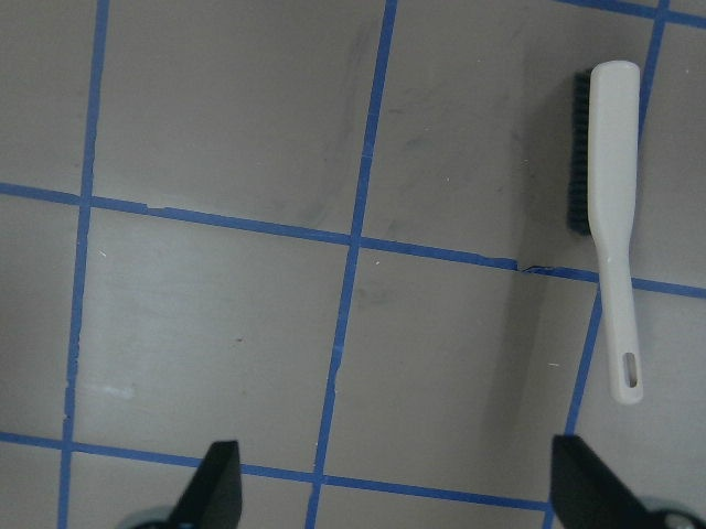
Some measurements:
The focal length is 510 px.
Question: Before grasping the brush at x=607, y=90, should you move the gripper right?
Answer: Yes.

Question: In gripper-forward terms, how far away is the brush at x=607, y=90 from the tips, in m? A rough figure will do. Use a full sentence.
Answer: The forward offset of the brush at x=607, y=90 from the gripper's fingertips along the gripper's axis is 0.26 meters.

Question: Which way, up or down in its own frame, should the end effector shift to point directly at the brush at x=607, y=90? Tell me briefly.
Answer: Move the gripper up.

